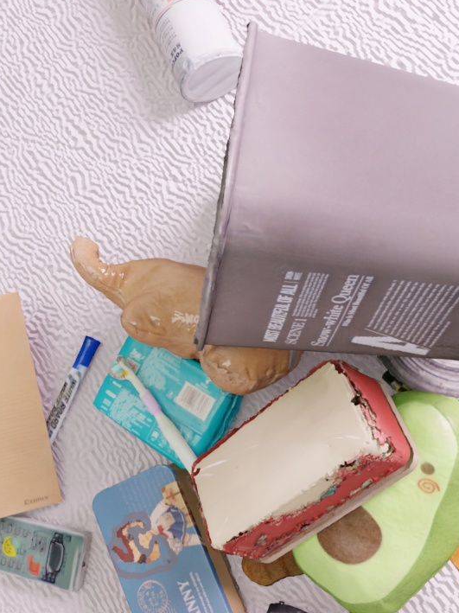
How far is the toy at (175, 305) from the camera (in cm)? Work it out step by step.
Edge pixels: (71, 242), (292, 369)
Actual span ≈ 22.7 cm
Span in pixels = √((292 - 71)² + (369 - 242)²) = 255 px
Focal length ≈ 790 px
Depth = focal length × actual span / span in pixels = 790 × 22.7 / 255 = 70.3 cm
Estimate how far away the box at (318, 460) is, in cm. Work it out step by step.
Edge pixels: (205, 529), (394, 404)
Actual span ≈ 17.4 cm
Span in pixels = √((394 - 205)² + (529 - 404)²) = 227 px
Depth = focal length × actual span / span in pixels = 790 × 17.4 / 227 = 60.6 cm
